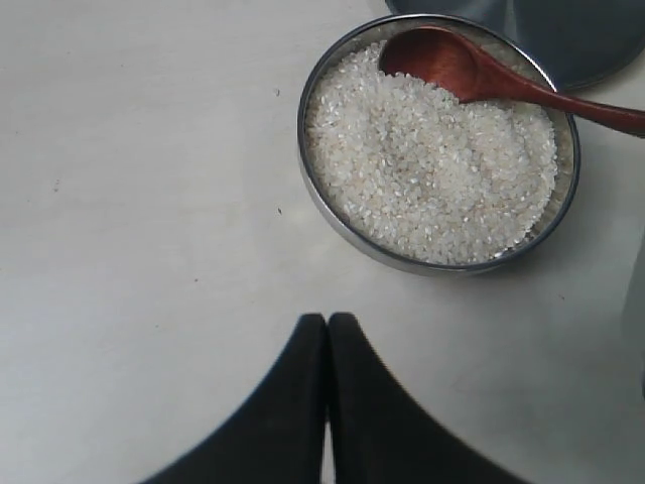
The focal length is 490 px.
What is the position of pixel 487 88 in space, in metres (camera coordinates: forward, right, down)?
(0.250, 0.083, -0.066)

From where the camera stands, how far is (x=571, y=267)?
293 mm

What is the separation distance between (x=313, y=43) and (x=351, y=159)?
0.129 metres

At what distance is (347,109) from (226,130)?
0.091 m

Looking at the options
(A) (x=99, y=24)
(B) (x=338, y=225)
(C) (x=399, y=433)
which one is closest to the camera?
(C) (x=399, y=433)

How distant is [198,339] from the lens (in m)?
0.260

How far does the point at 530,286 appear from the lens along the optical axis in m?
0.287

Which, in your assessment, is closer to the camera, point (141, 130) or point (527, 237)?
point (527, 237)

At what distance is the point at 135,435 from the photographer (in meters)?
0.243

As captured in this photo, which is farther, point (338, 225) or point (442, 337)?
point (442, 337)

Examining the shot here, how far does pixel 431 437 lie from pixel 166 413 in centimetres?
21.1

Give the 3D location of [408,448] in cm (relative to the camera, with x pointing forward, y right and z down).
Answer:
(6.5, 1.2, 3.0)

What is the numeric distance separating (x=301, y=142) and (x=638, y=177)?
22.7 centimetres

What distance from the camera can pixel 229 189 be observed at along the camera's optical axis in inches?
11.38

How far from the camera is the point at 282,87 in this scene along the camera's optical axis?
315mm

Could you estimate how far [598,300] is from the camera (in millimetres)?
287

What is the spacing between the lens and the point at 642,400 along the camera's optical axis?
0.271 meters

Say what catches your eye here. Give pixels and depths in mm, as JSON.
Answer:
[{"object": "table", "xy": [132, 201], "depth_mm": 281}, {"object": "rice", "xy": [433, 172], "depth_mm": 243}, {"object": "bowl", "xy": [303, 131], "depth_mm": 232}]
